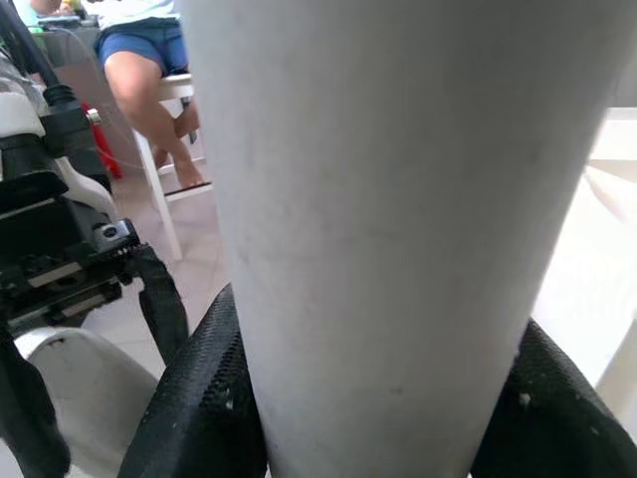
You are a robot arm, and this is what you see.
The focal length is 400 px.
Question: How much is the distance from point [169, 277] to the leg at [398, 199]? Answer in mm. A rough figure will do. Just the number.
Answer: 159

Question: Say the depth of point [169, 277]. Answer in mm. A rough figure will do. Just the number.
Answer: 183

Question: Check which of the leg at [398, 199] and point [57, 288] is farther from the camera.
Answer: point [57, 288]

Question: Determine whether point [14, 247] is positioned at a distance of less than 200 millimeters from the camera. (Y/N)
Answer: Y

